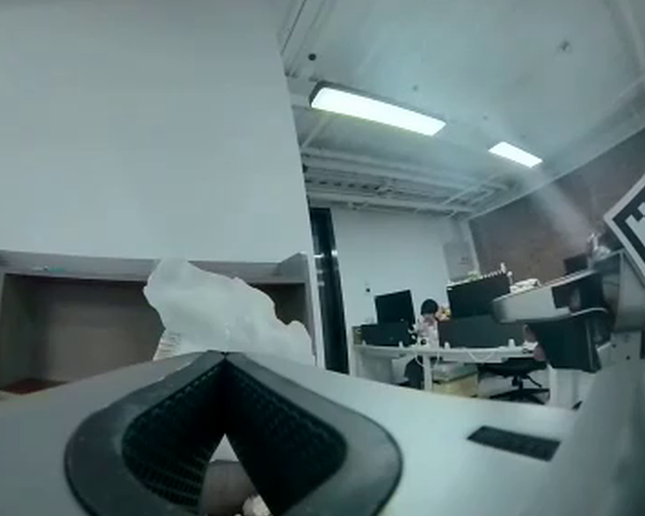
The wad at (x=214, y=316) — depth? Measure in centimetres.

Approx. 11.8cm.

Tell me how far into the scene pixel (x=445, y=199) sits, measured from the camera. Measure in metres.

Approx. 4.849m.

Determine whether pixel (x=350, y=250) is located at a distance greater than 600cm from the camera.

No.

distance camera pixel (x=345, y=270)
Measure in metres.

Approx. 3.975m.

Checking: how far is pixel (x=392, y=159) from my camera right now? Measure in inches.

Approx. 130.7in.

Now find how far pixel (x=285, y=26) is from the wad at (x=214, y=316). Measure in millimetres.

Approx. 1934mm.

